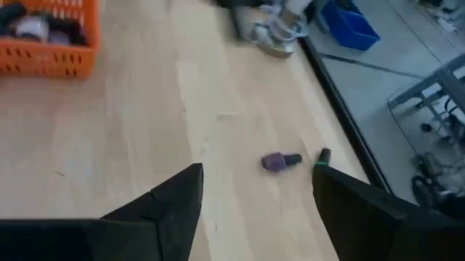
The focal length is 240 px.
If the image gets a direction arrow showing which way the gripper must move to reach the purple bottle seen at [280, 161], does it point right or left? -> right
Is the horizontal gap from the orange tray seen at [47, 50] to the right edge bigger than half the image width? -> yes
